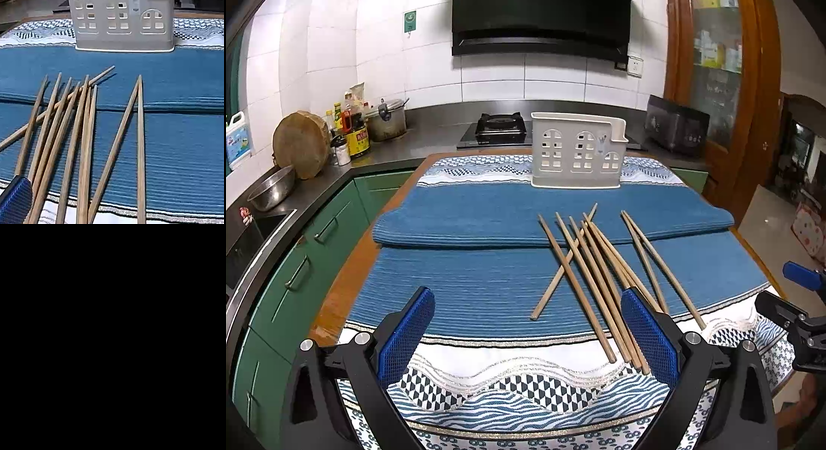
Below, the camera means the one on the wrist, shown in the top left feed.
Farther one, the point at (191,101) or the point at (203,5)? As for the point at (191,101) and the point at (203,5), the farther away is the point at (203,5).
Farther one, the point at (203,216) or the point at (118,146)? As for the point at (203,216) and the point at (118,146), the farther away is the point at (118,146).
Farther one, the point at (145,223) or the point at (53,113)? As for the point at (145,223) and the point at (53,113), the farther away is the point at (53,113).
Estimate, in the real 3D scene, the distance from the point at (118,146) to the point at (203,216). The direct distance between the point at (118,146) and the point at (203,216) works out to 12.0cm.
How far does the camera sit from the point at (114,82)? Along the camera's viewing axis, the point at (114,82) is 38.9cm out.
